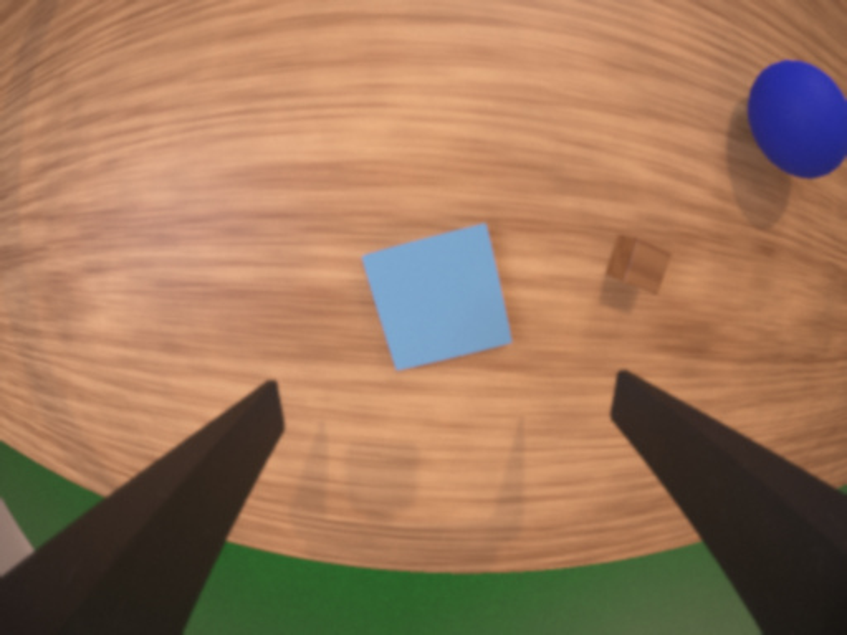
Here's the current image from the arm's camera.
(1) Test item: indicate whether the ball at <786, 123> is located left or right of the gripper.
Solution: Right
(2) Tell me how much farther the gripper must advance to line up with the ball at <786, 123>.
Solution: 2.5 cm
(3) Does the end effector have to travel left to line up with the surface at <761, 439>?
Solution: No
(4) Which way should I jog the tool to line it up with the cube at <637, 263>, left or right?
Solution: Right
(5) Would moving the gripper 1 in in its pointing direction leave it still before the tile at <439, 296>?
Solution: Yes
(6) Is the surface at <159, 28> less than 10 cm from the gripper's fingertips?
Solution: No
